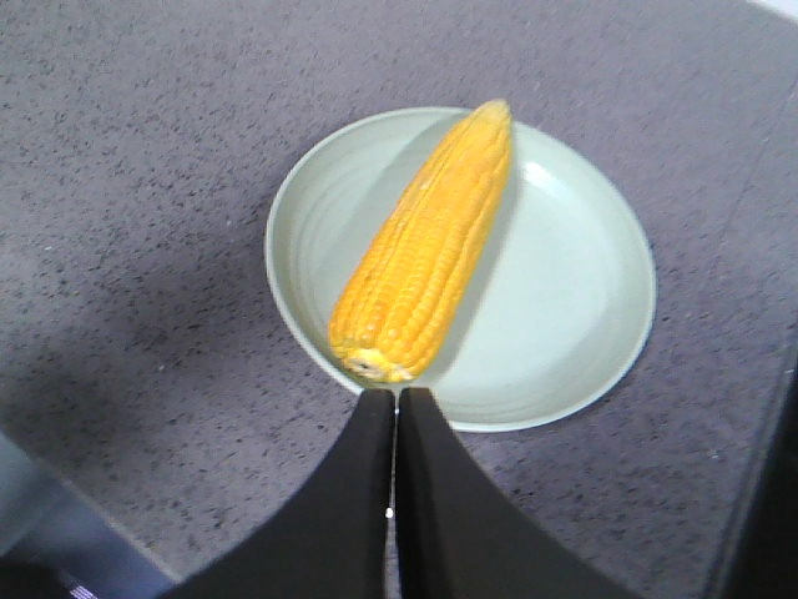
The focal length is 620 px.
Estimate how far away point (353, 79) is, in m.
0.41
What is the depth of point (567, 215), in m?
0.35
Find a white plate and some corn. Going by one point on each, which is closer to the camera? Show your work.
White plate: at (552, 323), depth: about 31.5 cm
Corn: at (394, 311), depth: about 26.5 cm
Comparison: 26.5 < 31.5
Answer: corn
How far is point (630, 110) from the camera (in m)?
0.43
